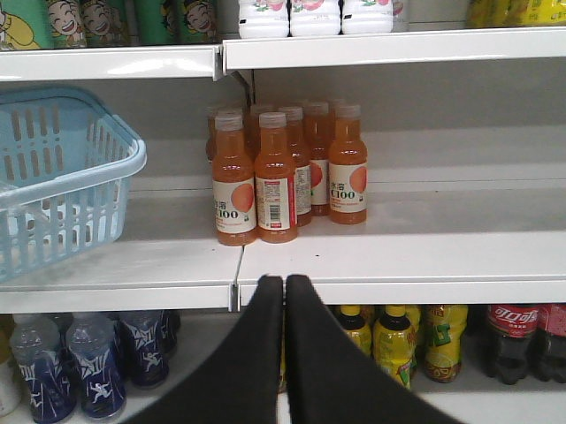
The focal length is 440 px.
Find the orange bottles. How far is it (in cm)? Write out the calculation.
Pixel: (277, 177)
Edges: (271, 112), (278, 242)
Apparent size = √((278 − 271)² + (242 − 112)²) = 130 px
True size ≈ 19.7 cm
Distance from the camera = focal length × true size / apparent size = 440 × 19.7 / 130 = 66.7 cm
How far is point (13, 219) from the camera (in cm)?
46.3
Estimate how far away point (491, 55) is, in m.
0.458
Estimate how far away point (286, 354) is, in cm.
10.2
